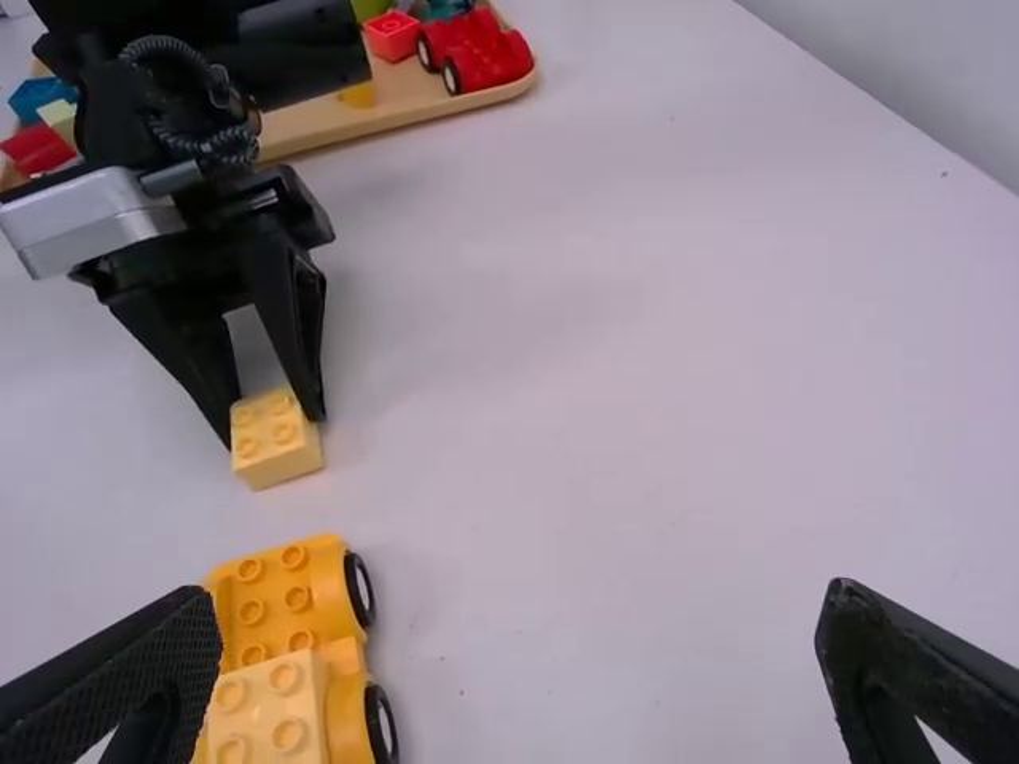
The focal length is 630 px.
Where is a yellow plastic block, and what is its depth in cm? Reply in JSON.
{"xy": [274, 444], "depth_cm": 26.3}
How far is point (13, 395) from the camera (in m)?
0.317
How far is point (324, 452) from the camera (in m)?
0.281
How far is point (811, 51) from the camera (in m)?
0.491
